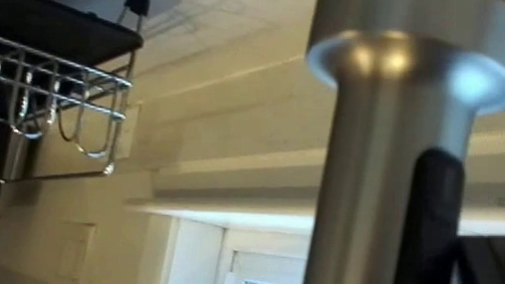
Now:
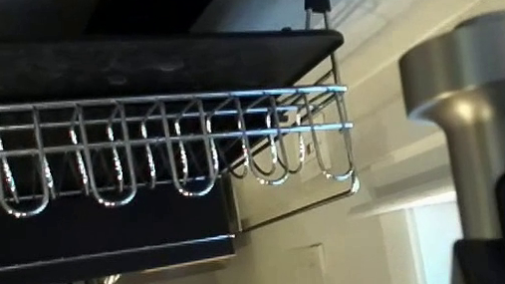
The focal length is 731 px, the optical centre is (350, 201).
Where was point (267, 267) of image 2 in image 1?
[42, 232]
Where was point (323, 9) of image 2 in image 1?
[140, 12]
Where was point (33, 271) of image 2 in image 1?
out of view
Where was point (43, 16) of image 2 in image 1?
out of view
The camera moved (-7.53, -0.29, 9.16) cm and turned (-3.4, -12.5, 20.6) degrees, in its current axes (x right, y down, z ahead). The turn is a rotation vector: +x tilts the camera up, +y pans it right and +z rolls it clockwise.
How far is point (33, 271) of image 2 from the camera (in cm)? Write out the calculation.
In image 1: out of view, so can't triangulate
Estimated depth ≈ 75.3 cm
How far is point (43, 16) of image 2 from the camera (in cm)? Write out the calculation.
In image 1: out of view, so can't triangulate
Estimated depth ≈ 54.4 cm
